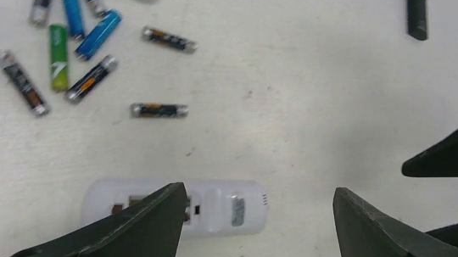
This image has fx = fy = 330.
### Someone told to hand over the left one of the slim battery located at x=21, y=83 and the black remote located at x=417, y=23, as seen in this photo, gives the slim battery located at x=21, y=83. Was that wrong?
No.

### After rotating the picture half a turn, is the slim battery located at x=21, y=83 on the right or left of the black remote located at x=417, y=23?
Right.

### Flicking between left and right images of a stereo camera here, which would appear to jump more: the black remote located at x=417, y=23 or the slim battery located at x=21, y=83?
The slim battery.

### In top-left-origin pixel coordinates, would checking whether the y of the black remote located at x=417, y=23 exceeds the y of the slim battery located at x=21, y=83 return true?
No.

